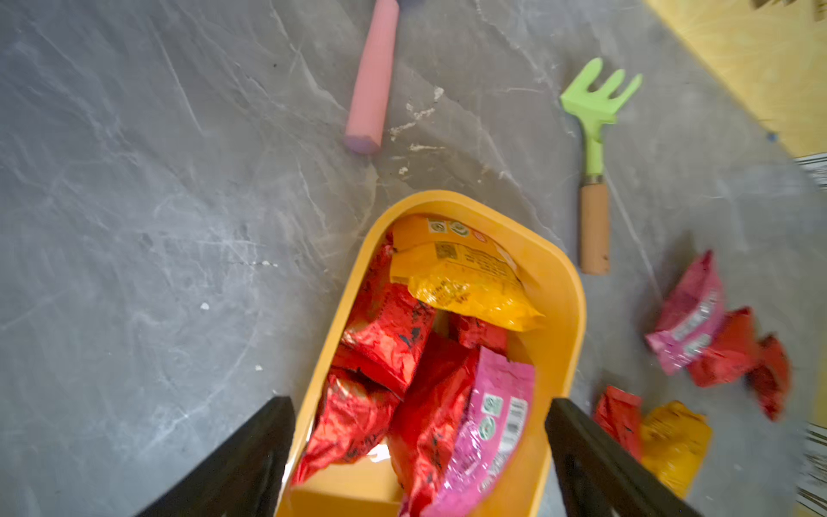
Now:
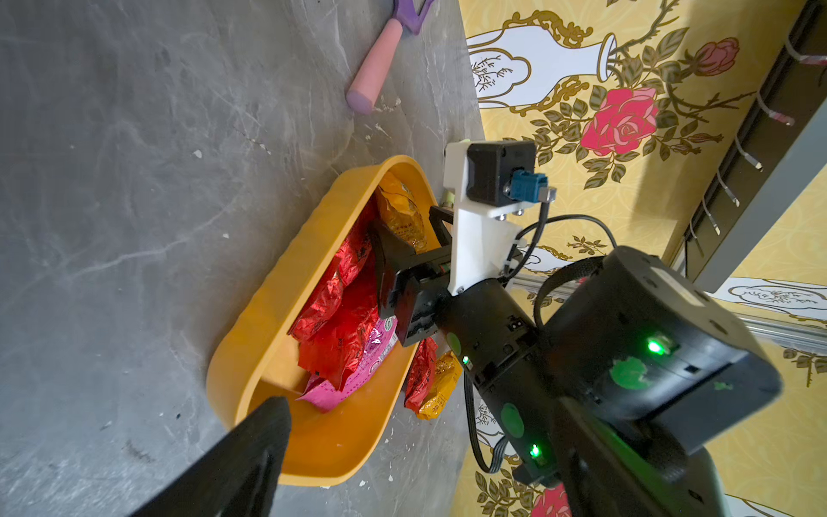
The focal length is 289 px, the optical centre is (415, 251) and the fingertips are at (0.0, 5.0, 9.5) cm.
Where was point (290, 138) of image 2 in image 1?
[294, 236]
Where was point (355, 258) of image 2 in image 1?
[403, 344]
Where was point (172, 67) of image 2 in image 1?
[155, 244]
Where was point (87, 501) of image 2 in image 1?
out of view
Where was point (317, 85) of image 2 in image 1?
[306, 158]
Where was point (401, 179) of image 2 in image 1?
[445, 218]
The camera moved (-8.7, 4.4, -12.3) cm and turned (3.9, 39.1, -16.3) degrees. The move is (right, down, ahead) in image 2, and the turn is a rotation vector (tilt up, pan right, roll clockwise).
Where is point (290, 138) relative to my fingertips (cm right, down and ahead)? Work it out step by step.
In image 1: (294, 236)
Lens distortion: small
With the camera's turn undone = (294, 236) rotated by (-3.9, -39.1, 16.3) degrees = (-94, 142)
Shift in x = -94 − 290 = -384 px
Pixels from centre = -94 − 415 = -509 px
Depth = (focal length × move right − pixels from centre × move ahead) ÷ shift = (289 × (-8.7) − (-509) × (-12.3)) ÷ (-384) = (-2514.3 − 6260.7) ÷ (-384) = -8775 ÷ (-384) = 22.9 cm
Right of the camera ≈ -9.9 cm
Down from the camera ≈ -8.4 cm
Offset = (right, down, depth) − fingertips = (-9.9, -8.4, 22.9) − (0.0, 5.0, 9.5) = (-9.9, -13.4, 13.4) cm
Between the fingers? no
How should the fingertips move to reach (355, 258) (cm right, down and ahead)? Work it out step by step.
In image 1: (403, 344)
Lens distortion: small
With the camera's turn undone = (403, 344) rotated by (-3.9, -39.1, 16.3) degrees = (111, 361)
Shift in x = 111 − 355 = -244 px
Pixels from centre = 111 − 415 = -304 px
Depth = (focal length × move right − pixels from centre × move ahead) ÷ shift = (289 × (-8.7) − (-304) × (-12.3)) ÷ (-244) = (-2514.3 − 3739.2) ÷ (-244) = -6253.5 ÷ (-244) = 25.6 cm
Right of the camera = (x − centre x) × depth ÷ focal length = (355 − 415) × 25.6 ÷ 289 = -5.3 cm
Down from the camera = (y − centre y) × depth ÷ focal length = (258 − 251) × 25.6 ÷ 289 = 0.6 cm
Offset = (right, down, depth) − fingertips = (-5.3, 0.6, 25.6) − (0.0, 5.0, 9.5) = (-5.3, -4.4, 16.1) cm
Between the fingers? no
